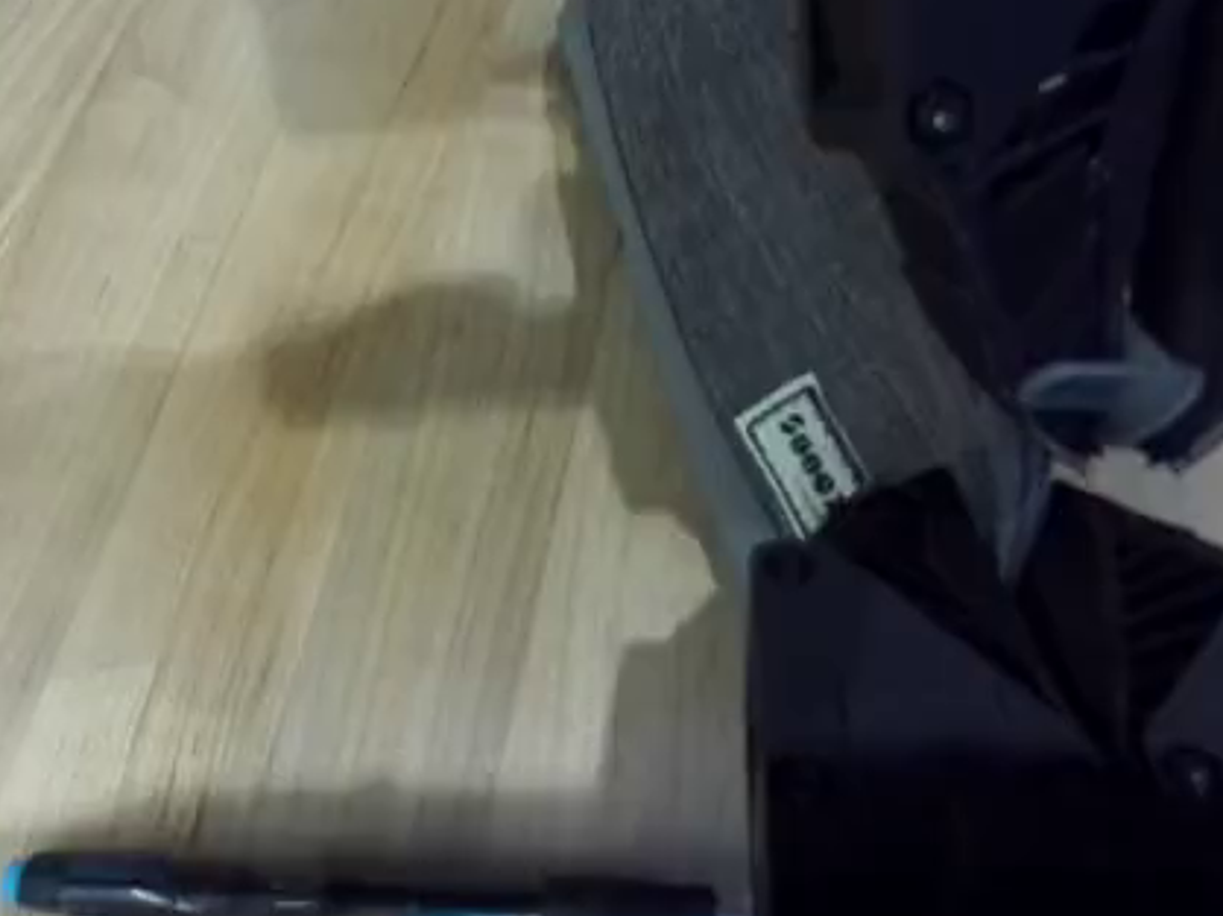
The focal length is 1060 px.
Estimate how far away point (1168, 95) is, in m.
0.132
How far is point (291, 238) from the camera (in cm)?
26.3
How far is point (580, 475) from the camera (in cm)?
25.3
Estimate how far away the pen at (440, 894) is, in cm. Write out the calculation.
Physical size ~ 12.8 cm
Edge pixels: (1, 894), (715, 894)
Apparent size = 715 - 1 = 714 px
Depth = focal length * physical size / apparent size = 1060 * 12.8 / 714 = 19.0 cm
